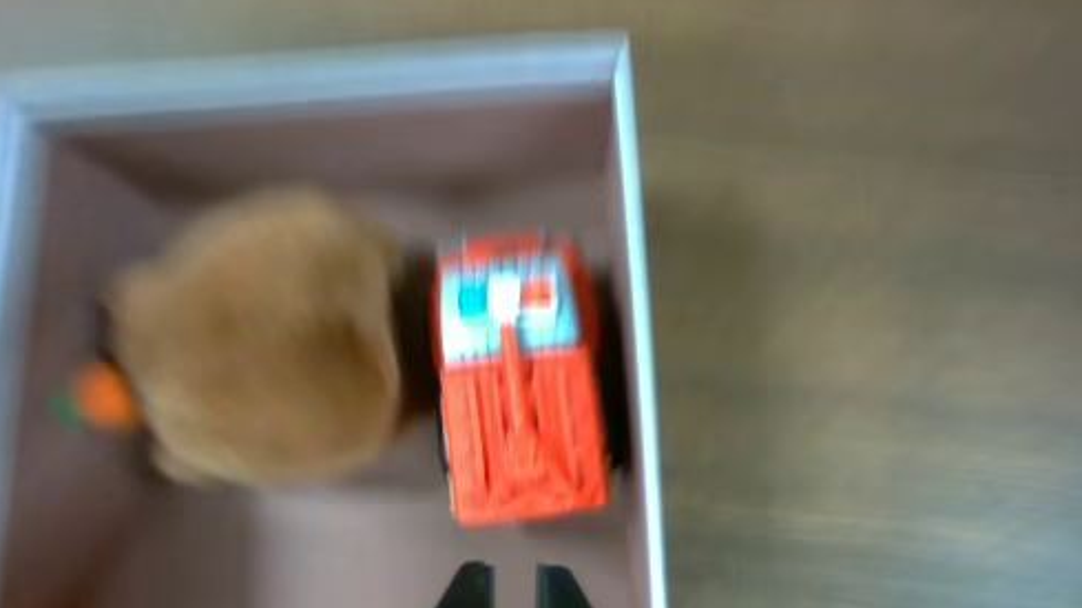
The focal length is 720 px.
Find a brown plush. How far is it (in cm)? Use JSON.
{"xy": [251, 317], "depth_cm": 21.2}
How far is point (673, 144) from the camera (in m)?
0.29
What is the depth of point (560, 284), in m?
0.21
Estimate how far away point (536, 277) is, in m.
0.22
